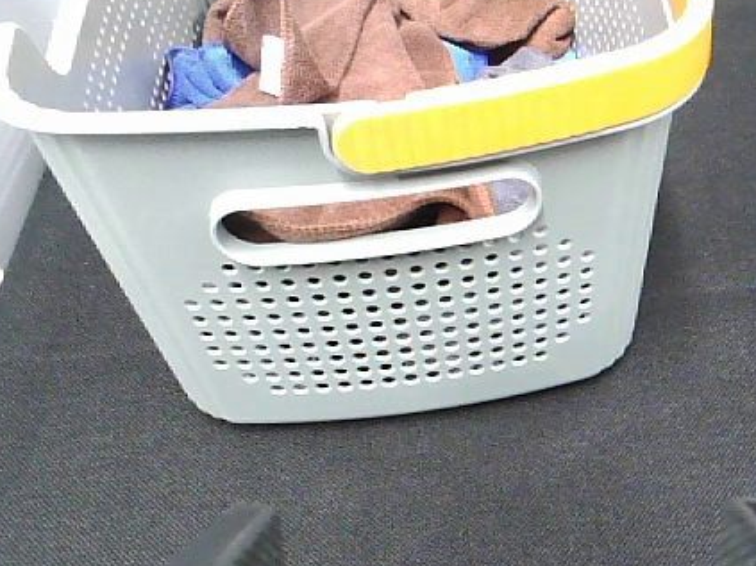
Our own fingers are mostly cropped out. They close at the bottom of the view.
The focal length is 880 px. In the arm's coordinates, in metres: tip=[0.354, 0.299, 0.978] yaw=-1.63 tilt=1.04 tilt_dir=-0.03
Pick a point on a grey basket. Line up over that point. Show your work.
Grey basket: pixel (408, 331)
Going straight down, the gripper lands: below the picture
Error right in the picture ≈ -0.043 m
Error up in the picture ≈ 0.189 m
Picture right, in the arm's axes = (cos(yaw), sin(yaw)) = (cos(-1.63), sin(-1.63)) = (-0.059, -0.998)
Picture up, in the arm's axes = (-sin(yaw), cos(yaw)) = (0.998, -0.059)
Move = error right × picture right + error up × picture up = -0.043 × (-0.059, -0.998) + 0.189 × (0.998, -0.059) = (0.191, 0.032) m
Goal = tip + move = (0.354, 0.299) + (0.191, 0.032) = (0.545, 0.331) m
Length of the move = √(0.191² + 0.032²) = 0.194 m
Lined up already (within 0.02 m)? 0.194 ≥ 0.02, so no
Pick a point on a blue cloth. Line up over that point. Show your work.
Blue cloth: pixel (197, 75)
Going straight down, the gripper lands: below the picture
Error right in the picture ≈ -0.171 m
Error up in the picture ≈ 0.371 m
Picture right, in the arm's axes = (cos(yaw), sin(yaw)) = (cos(-1.63), sin(-1.63)) = (-0.059, -0.998)
Picture up, in the arm's axes = (-sin(yaw), cos(yaw)) = (0.998, -0.059)
Move = error right × picture right + error up × picture up = -0.171 × (-0.059, -0.998) + 0.371 × (0.998, -0.059) = (0.380, 0.149) m
Goal = tip + move = (0.354, 0.299) + (0.380, 0.149) = (0.734, 0.448) m
Length of the move = √(0.380² + 0.149²) = 0.408 m
Lined up already (within 0.02 m)? 0.408 ≥ 0.02, so no
